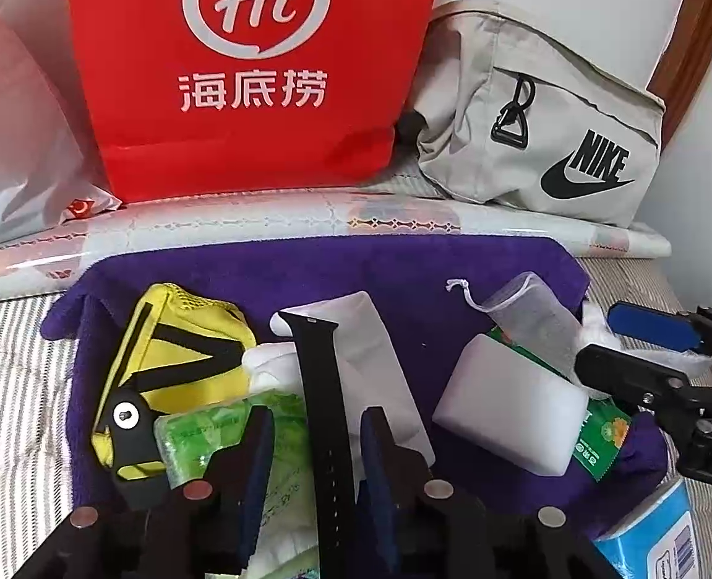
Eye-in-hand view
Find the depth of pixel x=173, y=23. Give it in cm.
16.2 cm
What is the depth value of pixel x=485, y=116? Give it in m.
0.276 m
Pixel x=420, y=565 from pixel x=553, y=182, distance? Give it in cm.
32.9 cm
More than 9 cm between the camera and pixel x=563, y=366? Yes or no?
yes
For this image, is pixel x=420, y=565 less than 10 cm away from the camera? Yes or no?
yes
